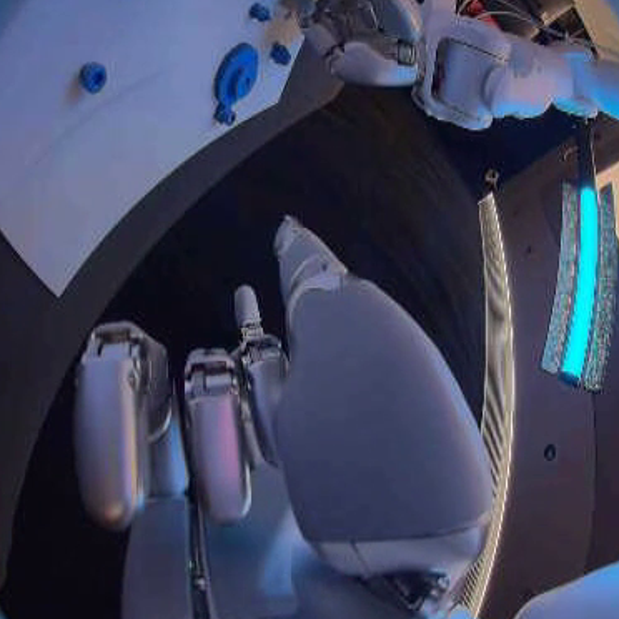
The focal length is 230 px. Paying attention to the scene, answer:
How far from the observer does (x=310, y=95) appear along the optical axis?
44.6 cm

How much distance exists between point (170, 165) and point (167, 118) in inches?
2.24

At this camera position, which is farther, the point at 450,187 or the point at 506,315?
the point at 450,187

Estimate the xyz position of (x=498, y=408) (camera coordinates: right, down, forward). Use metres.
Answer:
(1.134, 0.456, 1.005)

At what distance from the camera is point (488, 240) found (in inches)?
64.47

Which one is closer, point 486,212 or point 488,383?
point 488,383

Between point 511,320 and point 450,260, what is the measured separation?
0.596 m

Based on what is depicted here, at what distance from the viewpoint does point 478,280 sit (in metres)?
1.406

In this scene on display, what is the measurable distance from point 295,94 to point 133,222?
0.356 meters

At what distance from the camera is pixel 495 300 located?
133.7 cm

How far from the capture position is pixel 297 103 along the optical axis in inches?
16.64

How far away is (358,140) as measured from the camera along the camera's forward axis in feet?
3.989

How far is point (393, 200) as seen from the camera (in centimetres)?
117.3

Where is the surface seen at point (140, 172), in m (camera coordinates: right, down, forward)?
(-0.163, -0.109, 0.168)

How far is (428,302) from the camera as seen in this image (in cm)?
105.9

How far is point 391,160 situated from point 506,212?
1.437 m

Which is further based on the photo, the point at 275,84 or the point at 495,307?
the point at 495,307

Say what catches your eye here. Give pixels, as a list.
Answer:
- knob [233,74]
